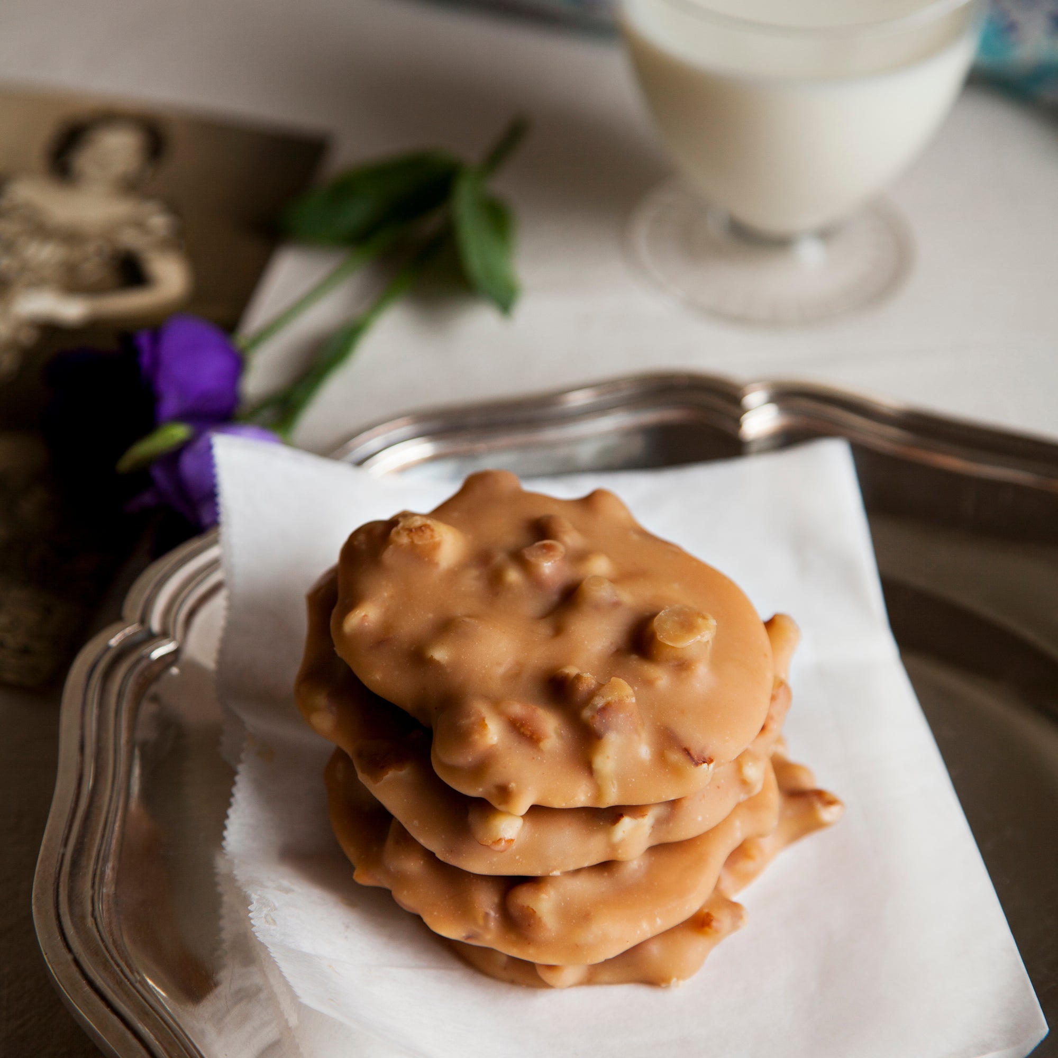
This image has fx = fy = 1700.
[request] Between the purple rose @ (194, 474) and the flower stem @ (358, 324), what's closest to the camera?
[reply] purple rose
[request] Okay, the caramel colored candy @ (456, 812) versus the glass foot base @ (767, 263): which one's closer to the camera?
[reply] caramel colored candy
[request] which is nearer, the stack of pralines @ (551, 733) or the green leaf @ (372, 199)
[reply] stack of pralines
[request] Determine whether the stack of pralines @ (551, 733) is wider than 20 centimeters. Write 1 for yes and 0 for no.
[reply] 0
[request] What does the green leaf @ (372, 199) measure lengthwise (cm)? Just the number.
[reply] 5
[request] What is the longest dimension of the glass foot base @ (767, 263) (cm)? Just the number.
[reply] 7
